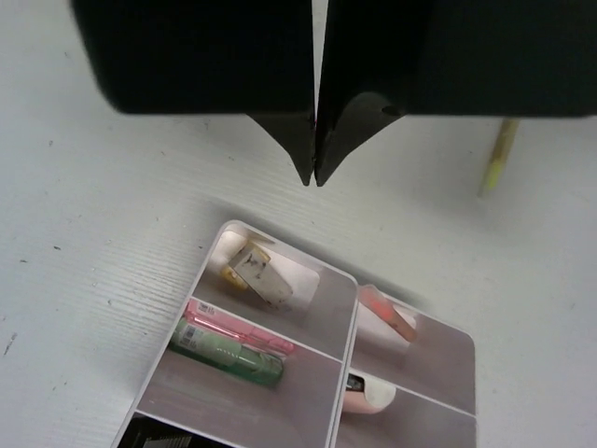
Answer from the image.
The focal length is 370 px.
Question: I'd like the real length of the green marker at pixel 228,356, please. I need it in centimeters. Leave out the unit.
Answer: 8.6

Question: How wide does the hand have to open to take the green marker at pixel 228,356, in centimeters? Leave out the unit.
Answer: 2.4

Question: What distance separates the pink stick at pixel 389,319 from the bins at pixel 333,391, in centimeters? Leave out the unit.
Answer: 6.7

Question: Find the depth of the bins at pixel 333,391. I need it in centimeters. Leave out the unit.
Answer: 19.9

